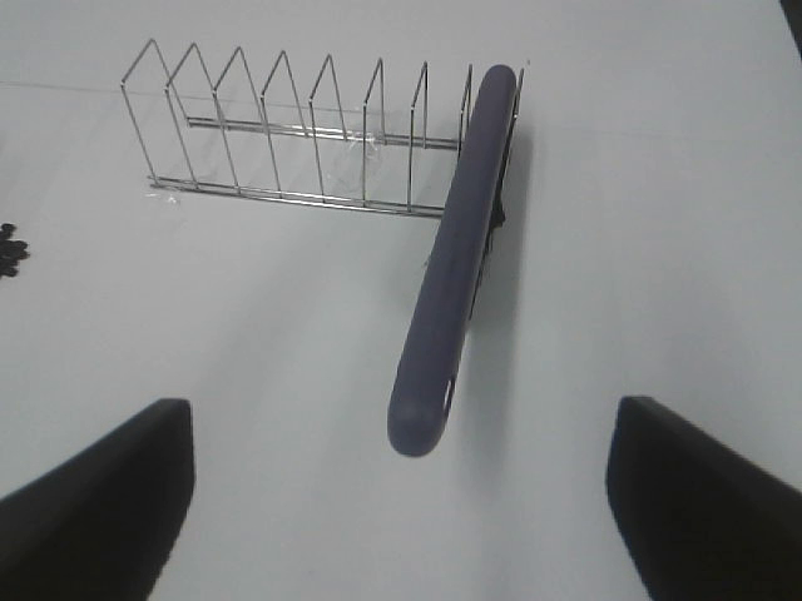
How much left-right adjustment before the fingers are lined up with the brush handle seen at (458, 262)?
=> right: 3.4 centimeters
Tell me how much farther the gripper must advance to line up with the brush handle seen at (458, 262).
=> about 21.1 centimeters
